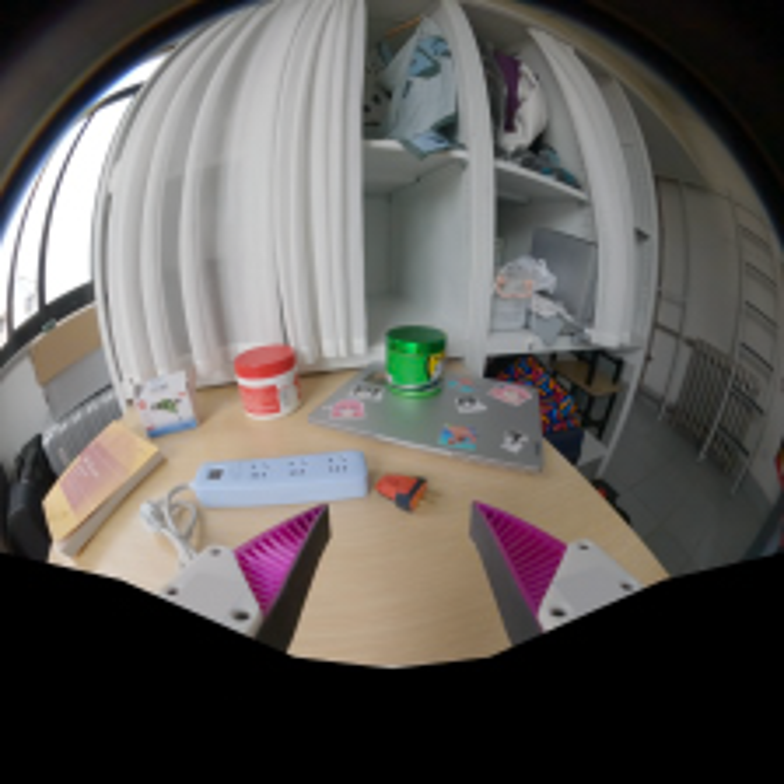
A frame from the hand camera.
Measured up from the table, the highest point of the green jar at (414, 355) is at 0.101 m.
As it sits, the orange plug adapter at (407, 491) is 0.023 m tall.
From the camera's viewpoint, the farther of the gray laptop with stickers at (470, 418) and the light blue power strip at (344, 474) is the gray laptop with stickers.
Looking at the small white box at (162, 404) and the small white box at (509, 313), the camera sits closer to the small white box at (162, 404).
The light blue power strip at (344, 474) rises 0.032 m from the table.
